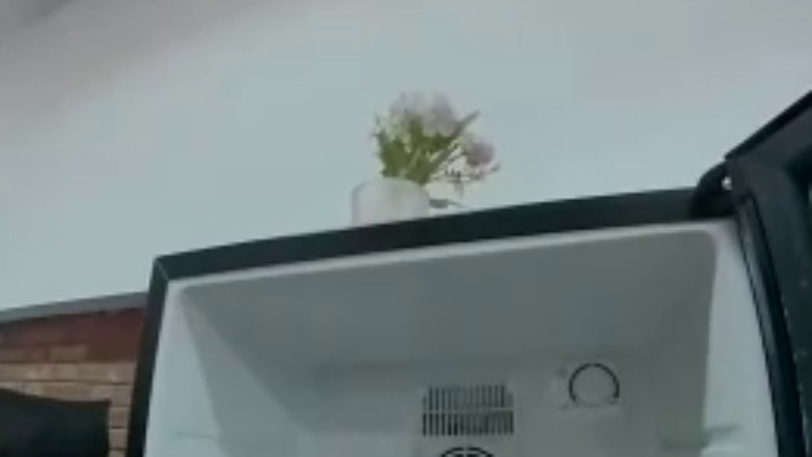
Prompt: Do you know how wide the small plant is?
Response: 13.3 cm

